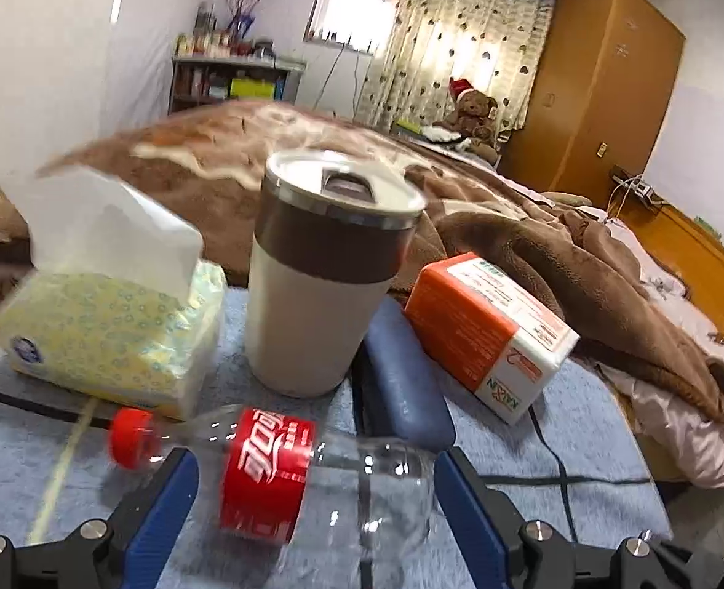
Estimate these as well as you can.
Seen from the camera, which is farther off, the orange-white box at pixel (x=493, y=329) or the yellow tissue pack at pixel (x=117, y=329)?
The orange-white box
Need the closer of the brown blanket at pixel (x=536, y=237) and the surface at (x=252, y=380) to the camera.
The surface at (x=252, y=380)
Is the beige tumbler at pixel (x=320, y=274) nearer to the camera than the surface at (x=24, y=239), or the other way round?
The beige tumbler at pixel (x=320, y=274)
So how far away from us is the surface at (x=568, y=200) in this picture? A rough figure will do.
Approx. 167 centimetres
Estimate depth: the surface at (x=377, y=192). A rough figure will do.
Approx. 17 centimetres
